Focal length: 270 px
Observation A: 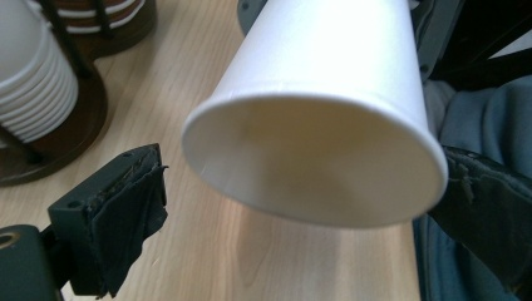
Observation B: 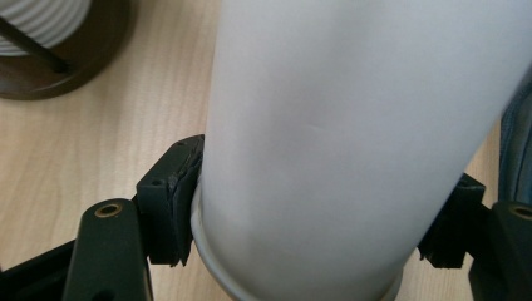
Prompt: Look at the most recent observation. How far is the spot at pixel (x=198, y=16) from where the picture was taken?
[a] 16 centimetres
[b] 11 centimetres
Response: a

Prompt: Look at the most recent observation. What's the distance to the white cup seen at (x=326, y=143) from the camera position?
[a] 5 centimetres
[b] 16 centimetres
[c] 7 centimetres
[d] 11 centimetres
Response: a

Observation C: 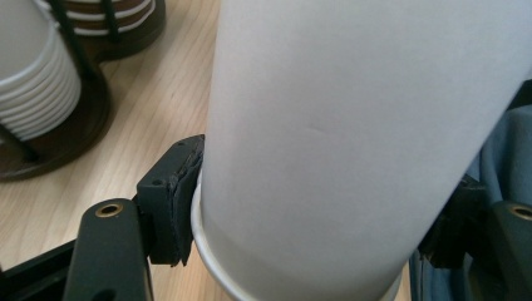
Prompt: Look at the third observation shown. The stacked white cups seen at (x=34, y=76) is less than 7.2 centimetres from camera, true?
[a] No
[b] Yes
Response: a

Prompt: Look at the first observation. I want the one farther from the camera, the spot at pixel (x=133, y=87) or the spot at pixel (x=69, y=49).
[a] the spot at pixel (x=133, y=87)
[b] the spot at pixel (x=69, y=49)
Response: a

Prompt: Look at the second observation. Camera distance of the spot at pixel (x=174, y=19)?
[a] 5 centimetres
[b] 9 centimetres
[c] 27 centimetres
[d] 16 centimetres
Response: d

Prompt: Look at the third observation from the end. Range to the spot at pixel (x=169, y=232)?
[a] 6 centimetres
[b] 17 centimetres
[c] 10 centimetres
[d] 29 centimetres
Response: b

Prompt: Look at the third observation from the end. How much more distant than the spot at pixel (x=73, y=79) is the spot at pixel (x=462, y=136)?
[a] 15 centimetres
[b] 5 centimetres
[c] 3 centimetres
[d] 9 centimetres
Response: b

